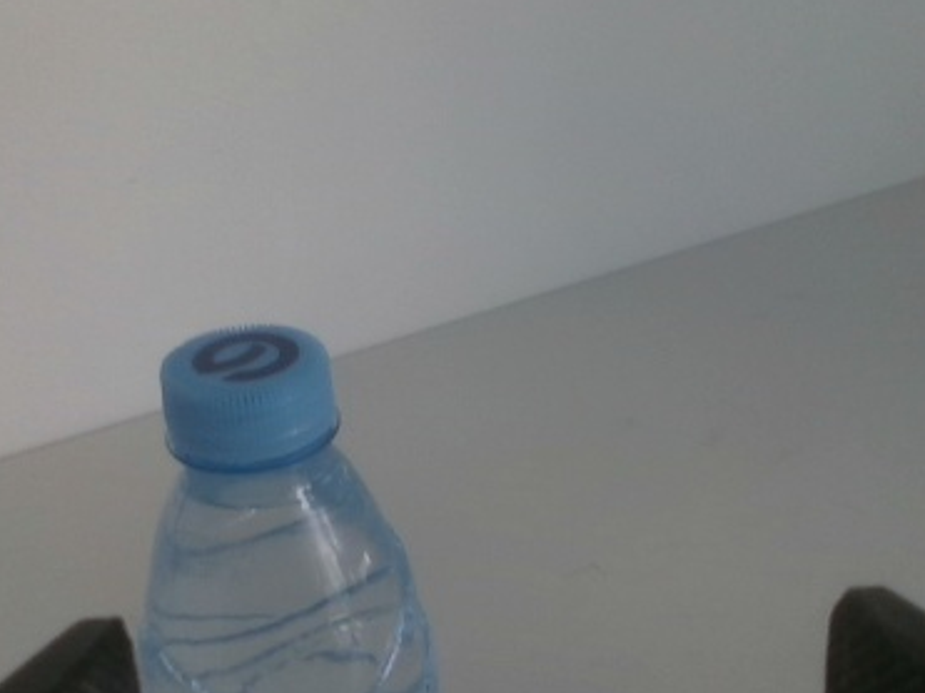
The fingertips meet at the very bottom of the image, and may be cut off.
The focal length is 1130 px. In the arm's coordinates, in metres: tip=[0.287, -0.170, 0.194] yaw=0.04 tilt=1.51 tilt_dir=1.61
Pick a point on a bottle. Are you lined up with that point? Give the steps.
Bottle: pixel (280, 659)
Where the gripper would land if it went straight down: below the image
Offset right in the image ≈ -0.040 m
Offset up in the image ≈ 0.081 m
Image right, in the arm's axes = (cos(yaw), sin(yaw)) = (cos(0.04), sin(0.04)) = (0.999, 0.040)
Image up, in the arm's axes = (-sin(yaw), cos(yaw)) = (-0.040, 0.999)
Move = offset right × image right + offset up × image up = -0.040 × (0.999, 0.040) + 0.081 × (-0.040, 0.999) = (-0.043, 0.079) m
Target = tip + move = (0.287, -0.170) + (-0.043, 0.079) = (0.244, -0.091) m
Distance to move = √((-0.043)² + 0.079²) = 0.090 m
Lined up (within 0.02 m)? 0.090 ≥ 0.02, so no
